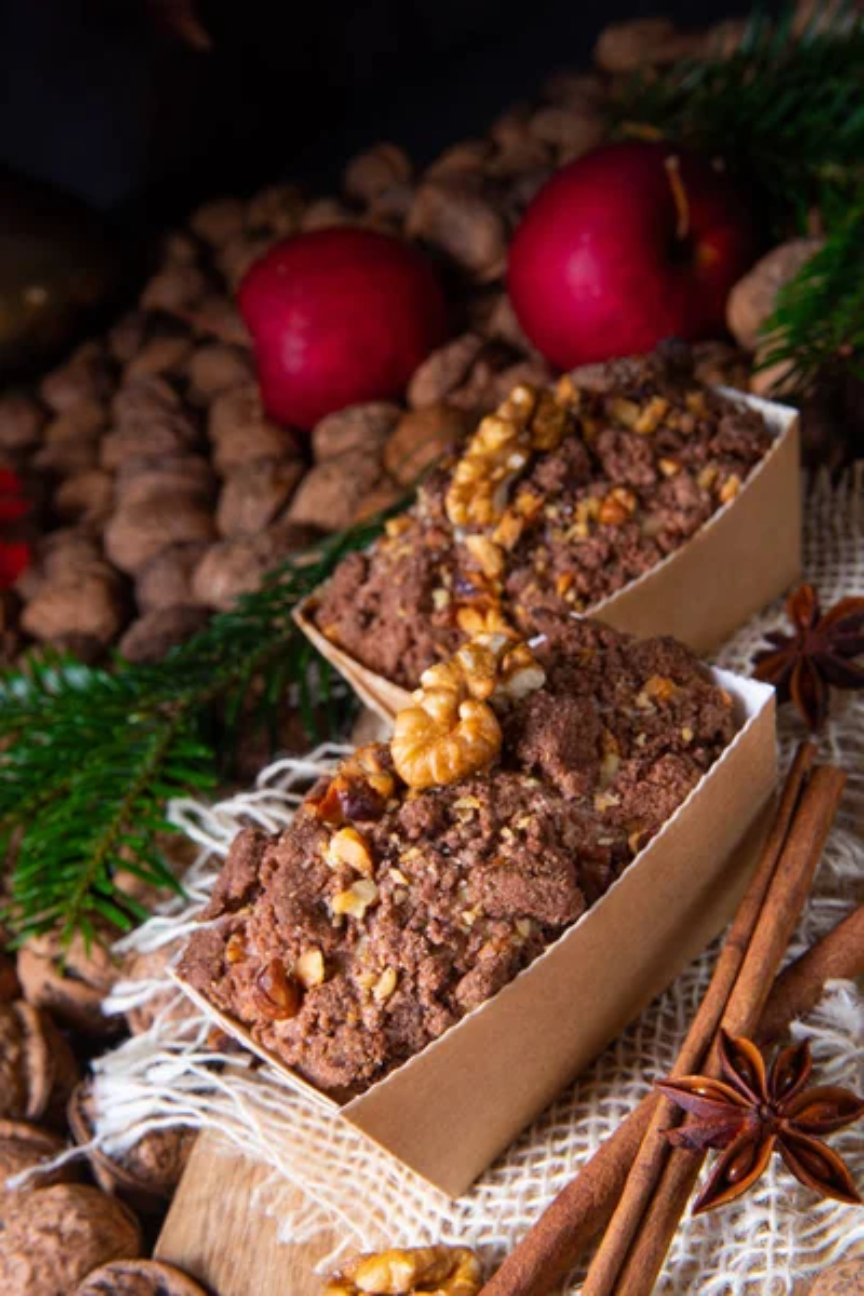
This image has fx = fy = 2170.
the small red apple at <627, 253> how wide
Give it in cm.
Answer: The true width of the small red apple at <627, 253> is 6.3 cm.
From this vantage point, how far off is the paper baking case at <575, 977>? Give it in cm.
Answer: The distance between the lens and the paper baking case at <575, 977> is 37.7 cm.
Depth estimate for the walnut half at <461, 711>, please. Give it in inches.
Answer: The walnut half at <461, 711> sits 15.2 in from the camera.
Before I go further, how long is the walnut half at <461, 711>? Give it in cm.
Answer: From one end to the other, the walnut half at <461, 711> is roughly 3.2 cm.
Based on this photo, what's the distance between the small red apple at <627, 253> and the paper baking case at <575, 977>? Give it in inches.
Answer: The real-world distance between the small red apple at <627, 253> and the paper baking case at <575, 977> is approximately 8.8 in.
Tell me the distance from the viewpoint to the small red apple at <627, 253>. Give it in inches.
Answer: The depth of the small red apple at <627, 253> is 21.1 in.
